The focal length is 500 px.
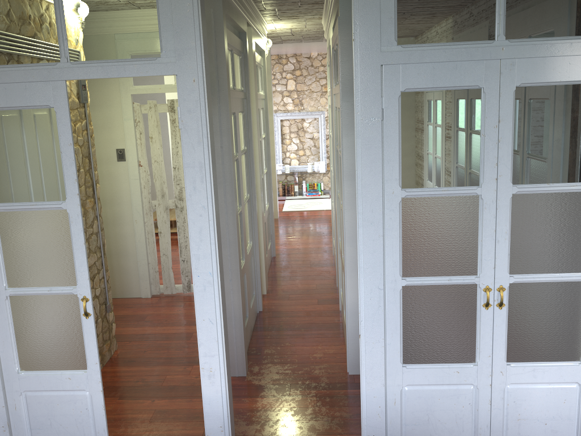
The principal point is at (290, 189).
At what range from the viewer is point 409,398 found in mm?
2512

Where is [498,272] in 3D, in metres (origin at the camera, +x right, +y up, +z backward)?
(0.98, -0.39, -2.36)

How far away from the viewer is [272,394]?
3.57 meters

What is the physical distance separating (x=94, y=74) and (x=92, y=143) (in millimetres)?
1847

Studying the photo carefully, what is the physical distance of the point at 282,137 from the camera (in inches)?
422

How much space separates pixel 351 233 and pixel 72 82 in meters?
2.32

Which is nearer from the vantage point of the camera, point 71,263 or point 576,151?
point 576,151

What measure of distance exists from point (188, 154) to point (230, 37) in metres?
1.78

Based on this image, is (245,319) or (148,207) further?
(148,207)

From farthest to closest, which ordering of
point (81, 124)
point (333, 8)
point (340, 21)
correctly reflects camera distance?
point (333, 8) > point (81, 124) > point (340, 21)

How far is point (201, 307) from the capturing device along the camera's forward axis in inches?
96.6

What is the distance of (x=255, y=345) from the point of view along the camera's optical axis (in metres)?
4.30

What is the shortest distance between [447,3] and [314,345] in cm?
300

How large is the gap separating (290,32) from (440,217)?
5.41 m

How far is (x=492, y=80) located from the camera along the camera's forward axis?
2214 mm

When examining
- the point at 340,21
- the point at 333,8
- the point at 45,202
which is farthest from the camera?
the point at 333,8

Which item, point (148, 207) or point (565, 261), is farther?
point (148, 207)

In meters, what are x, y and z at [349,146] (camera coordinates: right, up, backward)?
(0.41, 0.30, -3.48)

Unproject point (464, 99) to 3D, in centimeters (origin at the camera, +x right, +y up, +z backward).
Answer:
(78, 41, -225)

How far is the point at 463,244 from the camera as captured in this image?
236 centimetres

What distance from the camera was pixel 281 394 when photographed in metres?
3.56

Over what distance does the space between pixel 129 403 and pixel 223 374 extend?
4.63 feet

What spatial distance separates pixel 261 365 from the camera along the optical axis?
397cm
